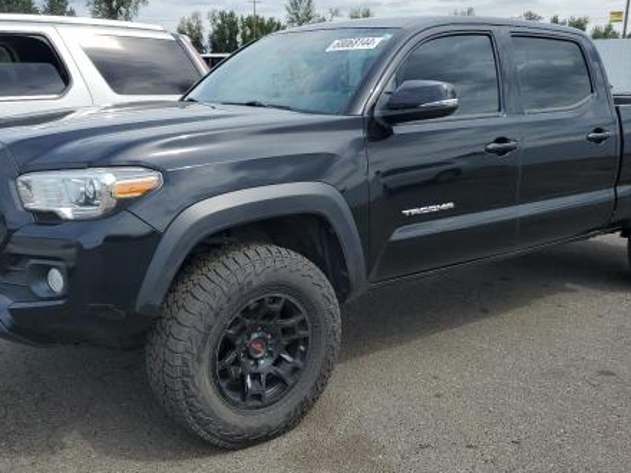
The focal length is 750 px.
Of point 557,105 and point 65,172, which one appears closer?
point 65,172

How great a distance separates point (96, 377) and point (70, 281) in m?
1.24

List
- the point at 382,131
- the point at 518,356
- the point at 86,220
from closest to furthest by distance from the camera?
the point at 86,220, the point at 382,131, the point at 518,356

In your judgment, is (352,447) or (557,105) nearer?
(352,447)

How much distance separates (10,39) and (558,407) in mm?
5115

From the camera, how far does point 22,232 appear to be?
2.78m

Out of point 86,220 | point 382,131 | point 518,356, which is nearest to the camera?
point 86,220

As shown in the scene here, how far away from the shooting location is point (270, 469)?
9.78 ft

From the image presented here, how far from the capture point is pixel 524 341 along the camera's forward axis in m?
4.35

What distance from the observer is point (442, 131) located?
12.1 ft

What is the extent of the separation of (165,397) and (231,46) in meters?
41.2

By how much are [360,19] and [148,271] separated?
2140mm

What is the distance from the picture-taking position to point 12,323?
276 cm

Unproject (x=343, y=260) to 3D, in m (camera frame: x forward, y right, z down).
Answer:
(3.40, 0.13, 0.11)

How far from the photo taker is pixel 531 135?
4.12 metres

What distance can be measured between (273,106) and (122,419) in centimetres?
165

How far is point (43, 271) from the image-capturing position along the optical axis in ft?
9.13

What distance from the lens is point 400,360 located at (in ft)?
13.4

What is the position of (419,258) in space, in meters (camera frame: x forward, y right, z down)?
(3.70, 0.51, 0.11)

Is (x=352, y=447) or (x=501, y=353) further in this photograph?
(x=501, y=353)

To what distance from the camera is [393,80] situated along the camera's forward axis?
142 inches

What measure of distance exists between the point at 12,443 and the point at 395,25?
2.69m

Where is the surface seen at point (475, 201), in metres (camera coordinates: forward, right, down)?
(3.87, 0.83, -0.18)
